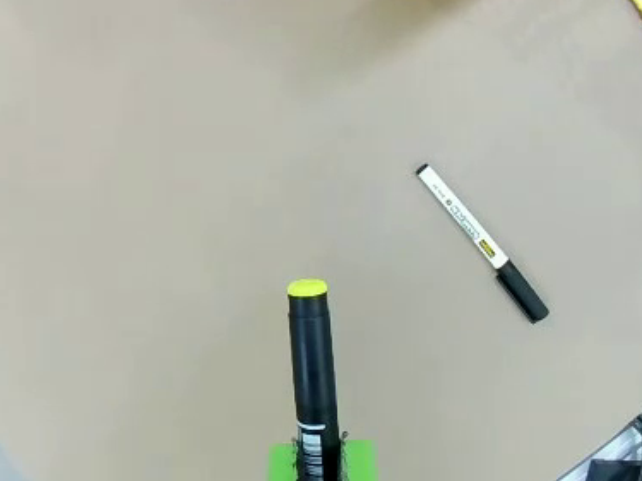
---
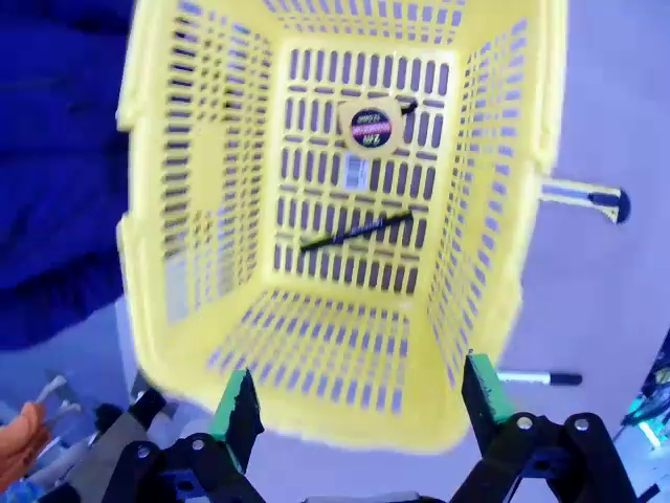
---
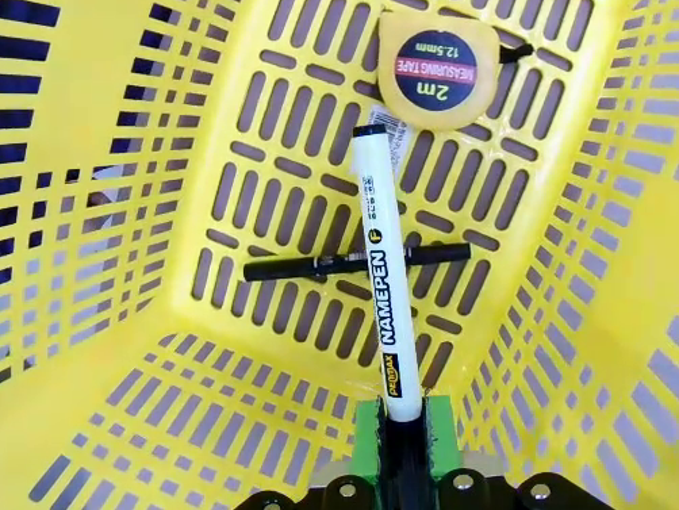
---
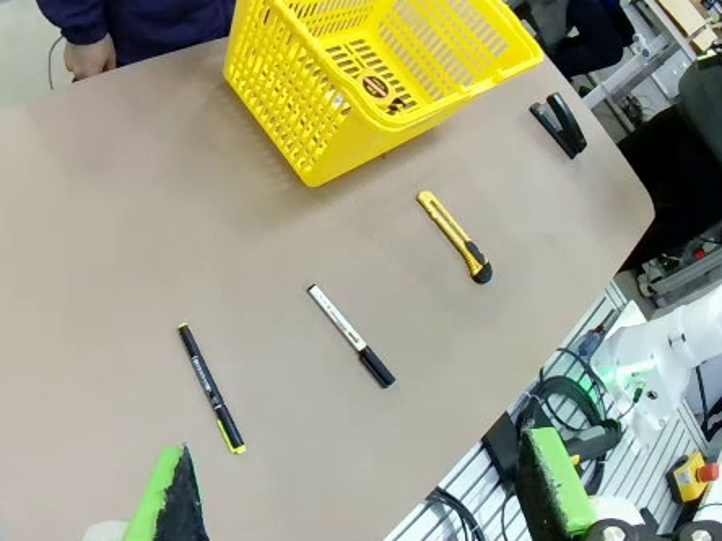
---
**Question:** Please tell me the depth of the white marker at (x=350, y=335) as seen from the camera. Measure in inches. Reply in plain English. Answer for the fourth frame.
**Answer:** It's 24.7 in away.

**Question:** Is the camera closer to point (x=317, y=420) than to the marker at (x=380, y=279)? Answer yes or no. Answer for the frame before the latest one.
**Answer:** No

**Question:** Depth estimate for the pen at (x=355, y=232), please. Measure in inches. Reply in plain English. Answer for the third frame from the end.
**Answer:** The pen at (x=355, y=232) sits about 15.4 in away.

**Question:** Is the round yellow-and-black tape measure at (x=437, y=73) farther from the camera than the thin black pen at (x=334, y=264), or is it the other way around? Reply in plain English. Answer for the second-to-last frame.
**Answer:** I'd go with the thin black pen.

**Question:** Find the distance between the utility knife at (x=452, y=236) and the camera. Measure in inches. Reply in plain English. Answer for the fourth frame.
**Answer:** Maybe 29.9 in.

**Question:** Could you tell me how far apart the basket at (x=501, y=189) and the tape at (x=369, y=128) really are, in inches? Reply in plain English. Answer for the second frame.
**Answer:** I get 6.5 in.

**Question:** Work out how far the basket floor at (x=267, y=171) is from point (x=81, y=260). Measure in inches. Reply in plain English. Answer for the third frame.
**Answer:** 4.4 in or so.

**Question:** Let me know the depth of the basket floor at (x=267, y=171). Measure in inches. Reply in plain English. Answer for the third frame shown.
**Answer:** Roughly 10.5 in.

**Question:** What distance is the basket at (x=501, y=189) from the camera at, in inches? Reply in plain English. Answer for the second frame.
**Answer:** 8.5 in from the camera.

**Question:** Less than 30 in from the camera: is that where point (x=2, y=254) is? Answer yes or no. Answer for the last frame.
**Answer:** Yes

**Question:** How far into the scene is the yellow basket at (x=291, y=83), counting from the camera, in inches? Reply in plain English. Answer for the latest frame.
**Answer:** 22.8 in, roughly.

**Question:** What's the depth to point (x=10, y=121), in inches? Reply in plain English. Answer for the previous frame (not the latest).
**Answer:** Its depth is about 5.3 in.

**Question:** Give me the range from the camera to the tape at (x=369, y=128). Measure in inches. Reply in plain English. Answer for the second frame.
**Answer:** The camera is 13.5 in from the tape at (x=369, y=128).

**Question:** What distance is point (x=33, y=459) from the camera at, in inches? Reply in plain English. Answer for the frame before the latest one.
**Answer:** Maybe 6.7 in.

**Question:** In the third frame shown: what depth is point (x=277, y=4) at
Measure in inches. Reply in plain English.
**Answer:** Roughly 9.6 in from the viewpoint.

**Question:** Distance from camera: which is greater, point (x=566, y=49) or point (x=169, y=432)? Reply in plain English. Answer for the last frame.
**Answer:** It's point (x=566, y=49).

